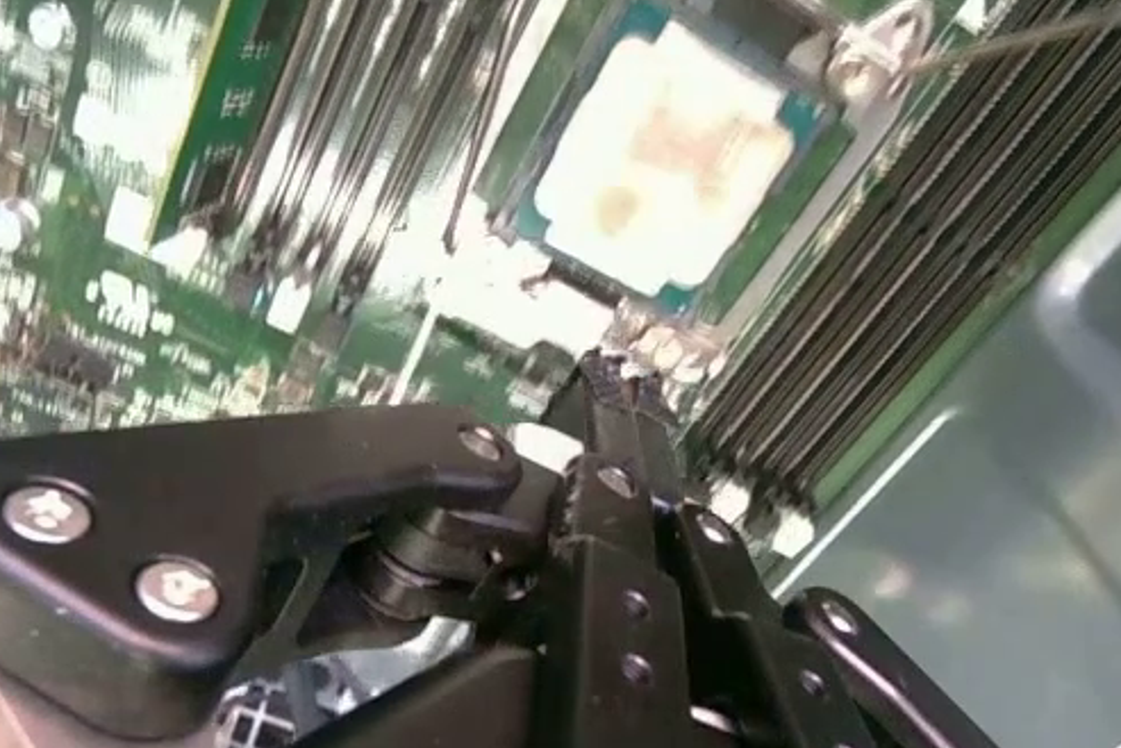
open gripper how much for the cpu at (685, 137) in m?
0.04 meters
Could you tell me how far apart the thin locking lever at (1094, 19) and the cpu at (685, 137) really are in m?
0.08 meters
